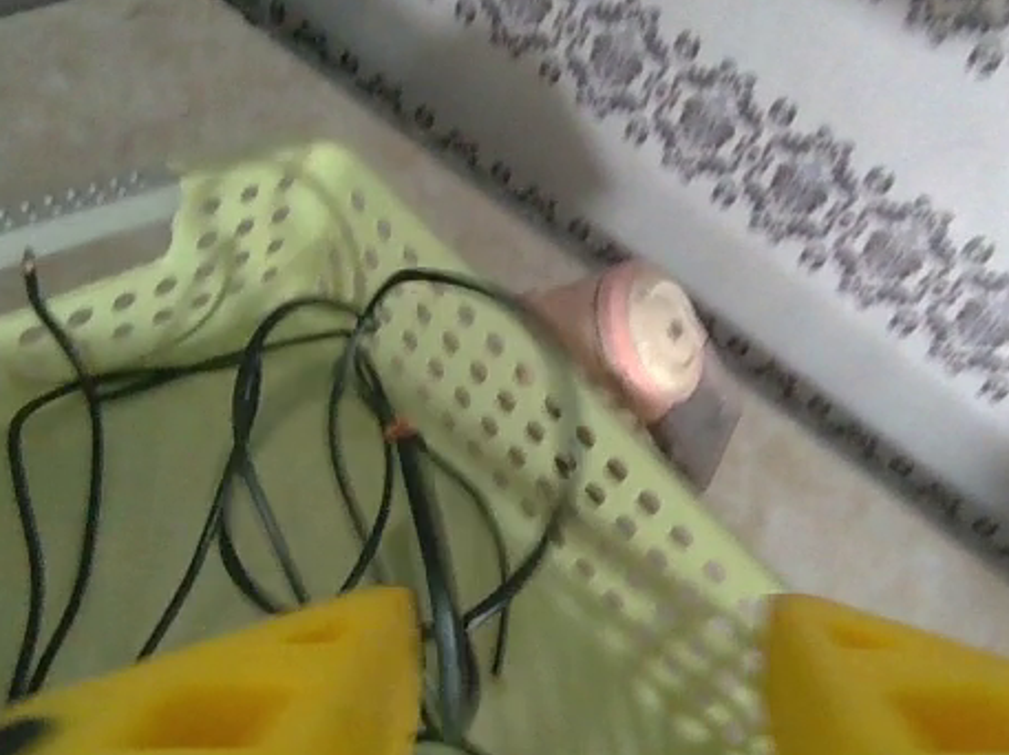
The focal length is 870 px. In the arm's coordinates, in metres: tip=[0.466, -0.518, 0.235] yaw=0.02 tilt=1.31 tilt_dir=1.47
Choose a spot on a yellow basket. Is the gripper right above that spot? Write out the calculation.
Yellow basket: pixel (625, 703)
Spot straight below the gripper: below the picture
Error right in the picture ~ 0.106 m
Error up in the picture ~ 0.087 m
Picture right, in the arm's axes = (cos(yaw), sin(yaw)) = (cos(0.02), sin(0.02)) = (1.000, 0.020)
Picture up, in the arm's axes = (-sin(yaw), cos(yaw)) = (-0.020, 1.000)
Move = error right * picture right + error up * picture up = 0.106 * (1.000, 0.020) + 0.087 * (-0.020, 1.000) = (0.104, 0.089) m
Goal = tip + move = (0.466, -0.518) + (0.104, 0.089) = (0.570, -0.429) m
Length of the move = sqrt(0.104**2 + 0.089**2) = 0.137 m
Lined up (within 0.02 m)? 0.137 >= 0.02, so no
